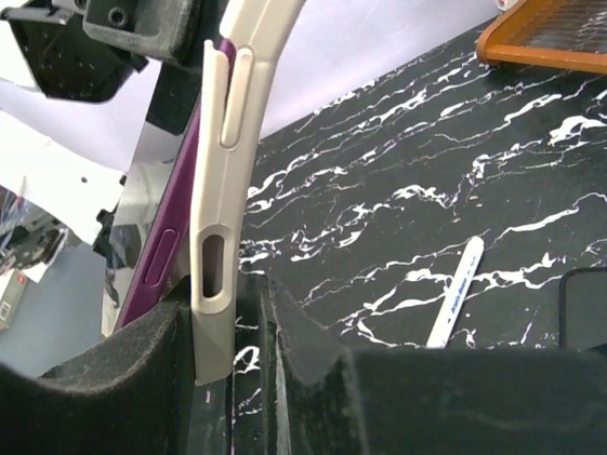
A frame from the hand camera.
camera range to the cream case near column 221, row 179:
9 cm.
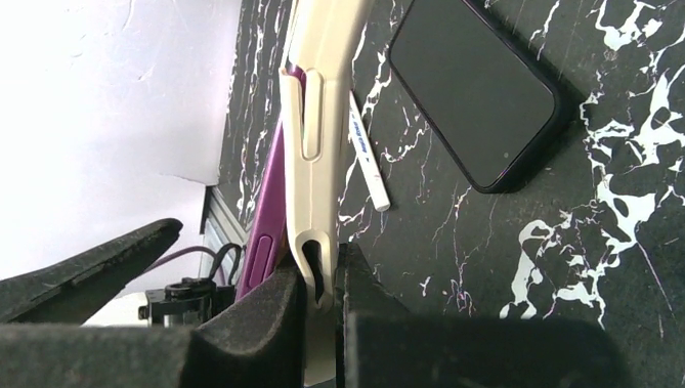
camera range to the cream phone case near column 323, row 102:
9 cm.
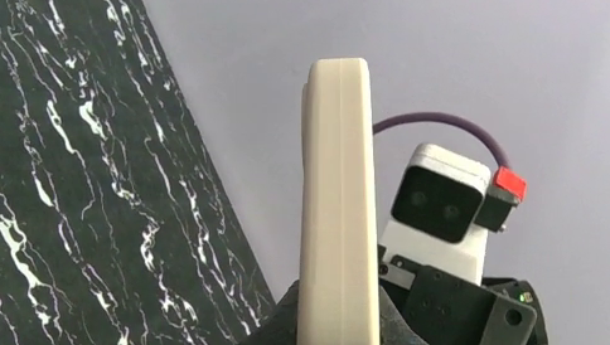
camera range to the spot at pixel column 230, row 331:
63 cm.
